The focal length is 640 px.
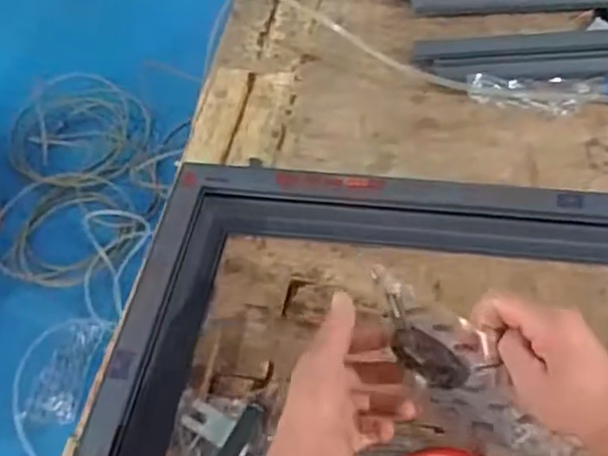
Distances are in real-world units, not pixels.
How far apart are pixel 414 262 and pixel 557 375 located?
0.905 ft

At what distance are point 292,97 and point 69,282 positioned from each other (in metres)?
1.053

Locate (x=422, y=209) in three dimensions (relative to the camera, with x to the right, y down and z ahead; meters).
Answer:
(0.124, -0.020, 0.648)

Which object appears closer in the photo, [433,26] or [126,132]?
[433,26]

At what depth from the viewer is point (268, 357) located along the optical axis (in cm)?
63.9

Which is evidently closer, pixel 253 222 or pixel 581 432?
pixel 581 432

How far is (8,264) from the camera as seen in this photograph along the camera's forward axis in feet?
5.515

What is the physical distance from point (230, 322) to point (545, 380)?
345 millimetres

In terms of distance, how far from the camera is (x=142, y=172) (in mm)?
1641

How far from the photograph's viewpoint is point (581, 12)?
79.0cm

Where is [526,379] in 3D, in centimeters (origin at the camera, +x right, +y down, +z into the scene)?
(14.8, 10.0, 41.5)

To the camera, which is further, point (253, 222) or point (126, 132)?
point (126, 132)

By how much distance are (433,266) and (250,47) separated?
399 mm

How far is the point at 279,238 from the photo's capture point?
703 millimetres

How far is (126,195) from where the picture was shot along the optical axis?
175.2 cm

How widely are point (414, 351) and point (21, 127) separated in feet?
5.308

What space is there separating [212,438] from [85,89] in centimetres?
149.1

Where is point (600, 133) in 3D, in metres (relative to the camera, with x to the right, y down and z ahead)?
(0.345, -0.109, 0.697)

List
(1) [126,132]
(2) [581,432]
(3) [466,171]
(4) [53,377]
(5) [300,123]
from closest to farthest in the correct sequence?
(2) [581,432]
(3) [466,171]
(5) [300,123]
(4) [53,377]
(1) [126,132]

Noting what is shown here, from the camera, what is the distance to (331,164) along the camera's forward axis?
739mm

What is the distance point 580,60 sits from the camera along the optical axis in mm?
747

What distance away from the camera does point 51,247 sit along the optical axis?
176.9 cm

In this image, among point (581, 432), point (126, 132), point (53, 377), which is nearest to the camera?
point (581, 432)
